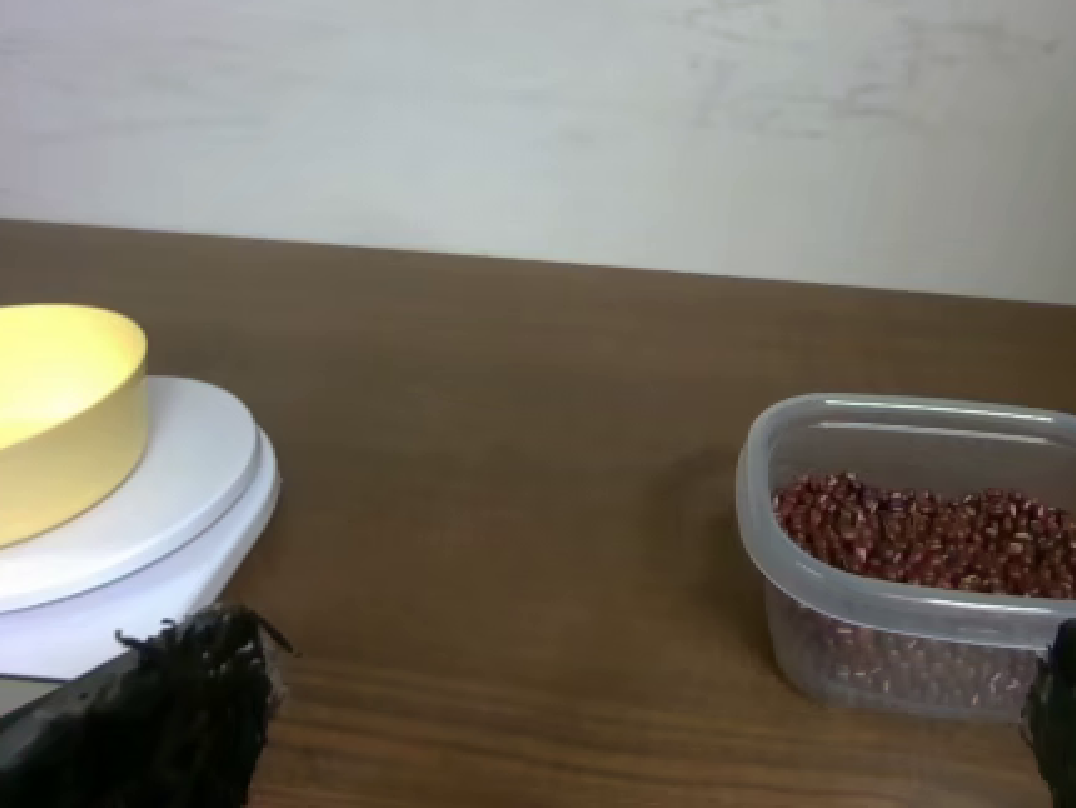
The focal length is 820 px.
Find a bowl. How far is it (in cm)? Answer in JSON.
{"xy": [3, 383], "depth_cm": 33.9}
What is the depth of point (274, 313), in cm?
52.9
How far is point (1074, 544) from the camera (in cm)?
31.5
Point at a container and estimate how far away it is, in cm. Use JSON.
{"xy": [914, 649], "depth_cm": 26.2}
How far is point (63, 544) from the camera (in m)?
0.281
